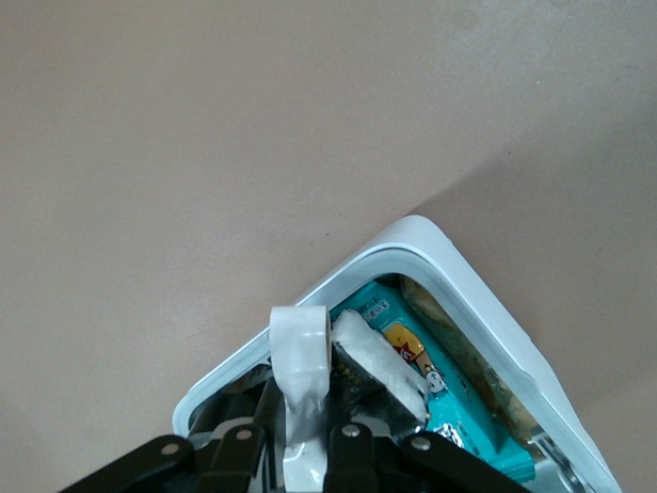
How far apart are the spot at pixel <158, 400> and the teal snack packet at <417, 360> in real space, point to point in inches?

10.1 inches.

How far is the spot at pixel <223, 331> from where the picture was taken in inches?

12.3 inches.

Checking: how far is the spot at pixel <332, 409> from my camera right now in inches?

5.2 inches.

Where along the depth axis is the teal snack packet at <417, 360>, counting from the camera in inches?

7.0 inches.

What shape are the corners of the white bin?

Rounded

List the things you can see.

White bin, teal packet, black and white package, clear-looking wrapper, black gripper, white strip, beige surface

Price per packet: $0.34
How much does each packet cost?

Each packet costs $0.34.

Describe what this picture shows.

A black gripper with a white strip between its fingers reaches into a white bin of packaged items on a plain beige surface.

